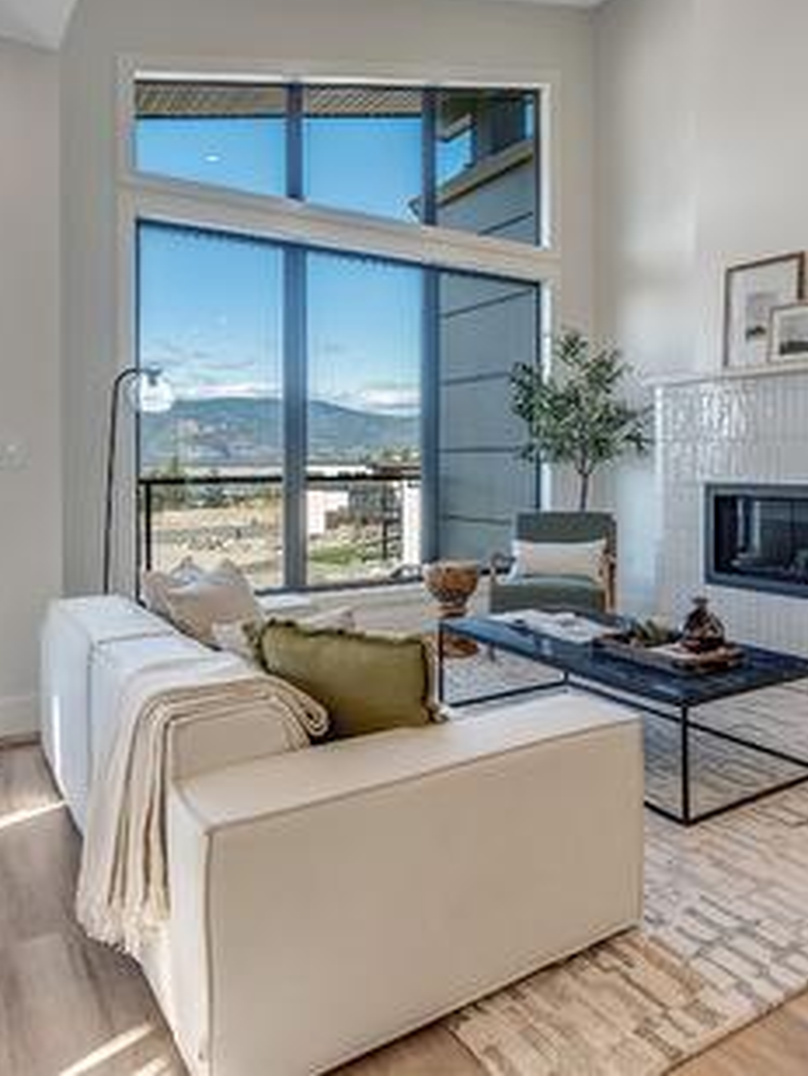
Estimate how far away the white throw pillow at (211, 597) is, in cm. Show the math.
Edges: (163, 611), (253, 590)
Real size ≈ 31.9 cm
Size in the image = √((253 - 163)² + (611 - 590)²) = 92 px
Focal length ≈ 860 px
Depth = focal length · real size / size in the image = 860 · 31.9 / 92 = 298.2 cm
